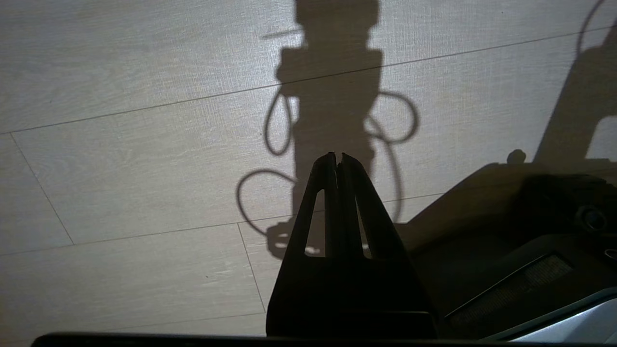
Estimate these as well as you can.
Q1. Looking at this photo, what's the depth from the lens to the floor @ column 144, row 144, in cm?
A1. 45.2

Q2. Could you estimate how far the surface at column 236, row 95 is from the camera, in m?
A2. 0.422

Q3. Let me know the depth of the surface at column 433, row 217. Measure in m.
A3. 0.493

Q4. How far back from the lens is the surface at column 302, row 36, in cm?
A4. 39.2

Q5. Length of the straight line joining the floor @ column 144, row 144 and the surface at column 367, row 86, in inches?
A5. 12.8

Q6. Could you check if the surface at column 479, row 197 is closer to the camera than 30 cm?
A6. No.

